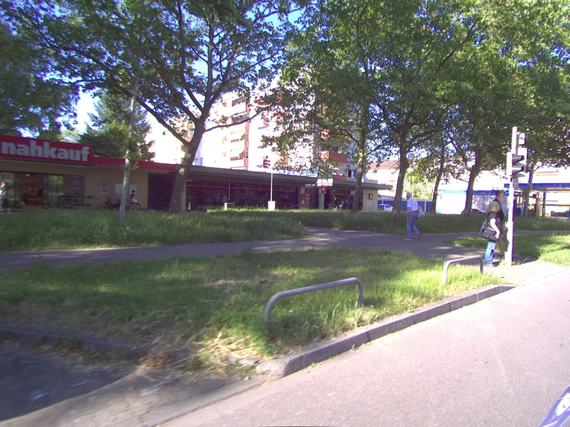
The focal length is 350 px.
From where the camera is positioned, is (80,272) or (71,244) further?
(71,244)

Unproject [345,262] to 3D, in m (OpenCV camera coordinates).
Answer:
(1.28, 0.99, 7.35)

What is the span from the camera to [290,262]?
733 cm

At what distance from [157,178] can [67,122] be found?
15392 millimetres

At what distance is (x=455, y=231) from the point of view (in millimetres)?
17650

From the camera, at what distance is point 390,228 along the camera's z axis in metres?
16.1

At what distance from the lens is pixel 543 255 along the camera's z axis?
1030 cm

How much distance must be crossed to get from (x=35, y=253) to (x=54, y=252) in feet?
1.09

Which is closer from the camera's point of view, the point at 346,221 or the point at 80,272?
the point at 80,272

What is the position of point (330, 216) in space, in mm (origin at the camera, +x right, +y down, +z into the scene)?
(2836, 153, 21974)

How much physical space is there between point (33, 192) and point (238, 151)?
2835cm

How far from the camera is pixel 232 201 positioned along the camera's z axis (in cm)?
3476

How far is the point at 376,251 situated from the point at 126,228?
21.9 ft

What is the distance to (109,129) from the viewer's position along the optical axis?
48.8 metres

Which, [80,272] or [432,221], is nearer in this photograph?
[80,272]

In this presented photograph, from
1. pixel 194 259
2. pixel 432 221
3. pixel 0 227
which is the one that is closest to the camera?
pixel 194 259

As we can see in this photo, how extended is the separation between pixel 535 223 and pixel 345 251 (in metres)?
20.5

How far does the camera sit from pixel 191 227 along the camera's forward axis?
11.2m

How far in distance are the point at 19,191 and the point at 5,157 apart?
5835 millimetres

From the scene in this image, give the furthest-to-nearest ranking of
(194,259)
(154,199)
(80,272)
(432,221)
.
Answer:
(154,199)
(432,221)
(194,259)
(80,272)

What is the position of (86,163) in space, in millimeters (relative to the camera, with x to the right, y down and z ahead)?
(-13591, -3331, 24811)

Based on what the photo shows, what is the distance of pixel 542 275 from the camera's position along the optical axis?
809 cm

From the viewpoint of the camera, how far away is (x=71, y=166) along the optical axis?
81.6 ft
